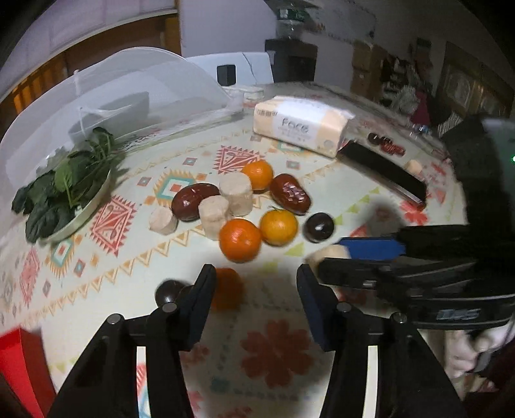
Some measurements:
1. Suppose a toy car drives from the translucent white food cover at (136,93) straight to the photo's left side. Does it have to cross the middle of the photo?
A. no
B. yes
A. no
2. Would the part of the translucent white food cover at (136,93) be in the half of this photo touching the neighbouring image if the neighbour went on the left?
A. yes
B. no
A. yes
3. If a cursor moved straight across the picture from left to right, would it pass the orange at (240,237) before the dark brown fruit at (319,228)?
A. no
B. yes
B. yes
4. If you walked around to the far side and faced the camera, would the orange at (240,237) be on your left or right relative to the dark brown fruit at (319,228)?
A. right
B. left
A. right
